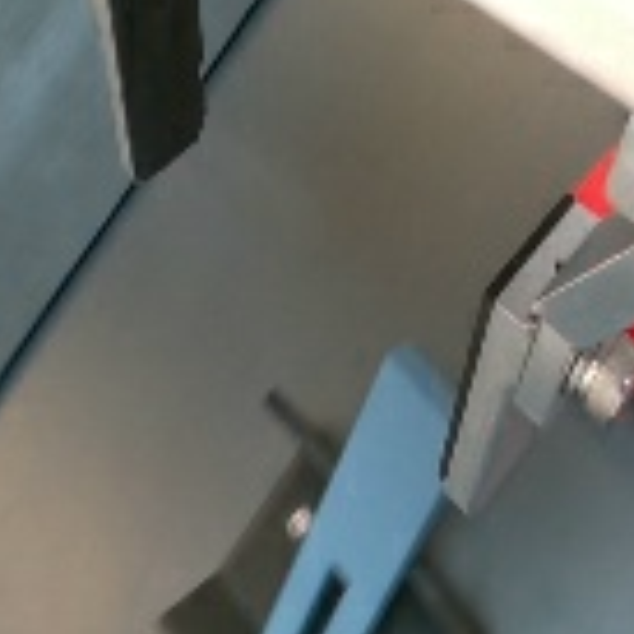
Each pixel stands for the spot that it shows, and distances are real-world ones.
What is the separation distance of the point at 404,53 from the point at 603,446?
193 millimetres

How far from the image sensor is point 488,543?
0.349 metres

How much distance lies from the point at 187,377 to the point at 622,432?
22.8 cm

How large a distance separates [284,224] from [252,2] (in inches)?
4.30

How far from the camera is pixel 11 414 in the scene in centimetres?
43.7

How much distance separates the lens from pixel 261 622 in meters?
0.360

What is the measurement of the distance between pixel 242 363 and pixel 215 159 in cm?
9.8

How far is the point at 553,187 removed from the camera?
38.1 cm

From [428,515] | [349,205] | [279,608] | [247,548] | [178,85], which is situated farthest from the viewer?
[349,205]

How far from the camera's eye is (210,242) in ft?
1.398

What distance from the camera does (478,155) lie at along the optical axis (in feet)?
1.298

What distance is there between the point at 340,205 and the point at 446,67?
80mm

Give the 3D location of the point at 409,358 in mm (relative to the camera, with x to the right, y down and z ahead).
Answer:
(35, 12, 276)

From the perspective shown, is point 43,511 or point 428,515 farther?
point 43,511

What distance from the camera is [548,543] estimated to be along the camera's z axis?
1.122 feet

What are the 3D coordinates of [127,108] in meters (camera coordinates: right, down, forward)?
(-0.040, -0.033, 0.155)

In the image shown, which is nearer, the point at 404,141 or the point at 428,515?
the point at 428,515

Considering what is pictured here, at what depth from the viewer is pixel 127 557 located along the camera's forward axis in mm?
395

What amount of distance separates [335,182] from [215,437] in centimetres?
12.6

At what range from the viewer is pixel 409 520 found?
0.906ft

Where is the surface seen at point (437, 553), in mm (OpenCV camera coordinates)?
(59, 88, 354)

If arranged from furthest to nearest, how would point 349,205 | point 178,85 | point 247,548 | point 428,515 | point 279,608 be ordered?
point 349,205 > point 247,548 > point 279,608 > point 428,515 > point 178,85

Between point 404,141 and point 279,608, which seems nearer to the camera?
point 279,608
